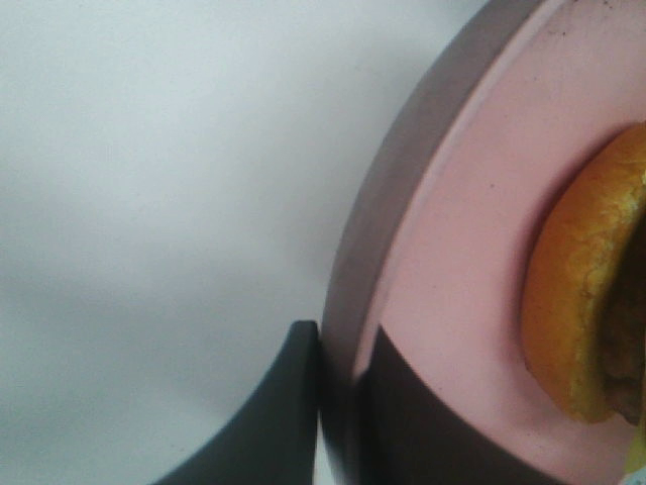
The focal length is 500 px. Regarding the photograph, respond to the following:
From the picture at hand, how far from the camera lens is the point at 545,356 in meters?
0.14

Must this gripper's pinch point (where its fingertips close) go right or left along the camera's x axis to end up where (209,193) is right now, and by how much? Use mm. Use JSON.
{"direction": "left", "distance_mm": 52}

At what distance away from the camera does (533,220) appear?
0.14 metres

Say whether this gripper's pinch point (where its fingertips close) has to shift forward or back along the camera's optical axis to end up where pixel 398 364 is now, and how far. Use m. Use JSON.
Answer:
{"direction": "back", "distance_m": 0.022}

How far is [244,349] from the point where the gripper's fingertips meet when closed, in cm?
13.3

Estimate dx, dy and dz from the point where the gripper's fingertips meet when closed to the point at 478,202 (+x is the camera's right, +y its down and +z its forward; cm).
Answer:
(3.3, -4.4, 0.5)

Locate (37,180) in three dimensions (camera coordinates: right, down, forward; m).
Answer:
(-0.101, -0.015, 0.181)

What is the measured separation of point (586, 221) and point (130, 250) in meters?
0.16

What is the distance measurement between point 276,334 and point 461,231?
14.7 cm

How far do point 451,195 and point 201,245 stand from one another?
0.427 feet

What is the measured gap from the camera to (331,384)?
0.09m

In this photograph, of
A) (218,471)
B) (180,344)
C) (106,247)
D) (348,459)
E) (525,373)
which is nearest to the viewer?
(218,471)

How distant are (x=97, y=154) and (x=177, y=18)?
58 mm

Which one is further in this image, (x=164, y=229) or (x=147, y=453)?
(x=147, y=453)

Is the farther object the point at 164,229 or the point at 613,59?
the point at 164,229

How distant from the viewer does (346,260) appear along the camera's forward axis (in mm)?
91

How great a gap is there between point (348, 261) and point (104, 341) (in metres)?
0.16

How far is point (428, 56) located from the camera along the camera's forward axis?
0.24 metres

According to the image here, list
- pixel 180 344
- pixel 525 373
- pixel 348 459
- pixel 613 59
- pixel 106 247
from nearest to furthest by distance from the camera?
pixel 348 459
pixel 613 59
pixel 525 373
pixel 106 247
pixel 180 344

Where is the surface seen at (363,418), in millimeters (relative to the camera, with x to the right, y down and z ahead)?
(7, 34, 88)

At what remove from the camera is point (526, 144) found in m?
0.12

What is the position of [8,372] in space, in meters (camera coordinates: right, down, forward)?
(-0.119, 0.057, 0.194)

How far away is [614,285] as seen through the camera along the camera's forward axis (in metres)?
0.13

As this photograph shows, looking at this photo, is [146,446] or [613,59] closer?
[613,59]

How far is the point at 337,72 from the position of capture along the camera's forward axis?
0.736ft

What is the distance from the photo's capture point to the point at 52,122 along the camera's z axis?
7.01 inches

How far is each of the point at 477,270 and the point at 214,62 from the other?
130 millimetres
